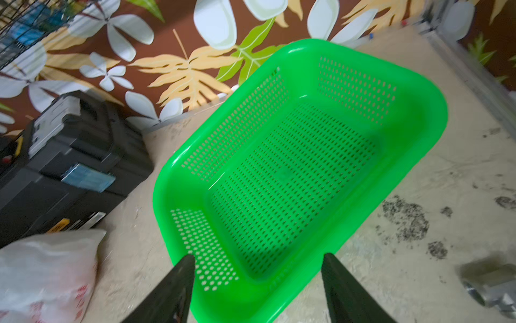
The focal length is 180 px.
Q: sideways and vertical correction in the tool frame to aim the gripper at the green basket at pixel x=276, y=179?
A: 1.3 inches to the right / 3.5 inches down
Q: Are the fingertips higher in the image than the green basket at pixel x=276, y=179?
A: no
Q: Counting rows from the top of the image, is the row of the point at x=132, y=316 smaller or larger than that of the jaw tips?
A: larger
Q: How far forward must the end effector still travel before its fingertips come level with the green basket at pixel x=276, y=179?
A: about 8.7 inches
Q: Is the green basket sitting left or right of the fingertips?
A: right
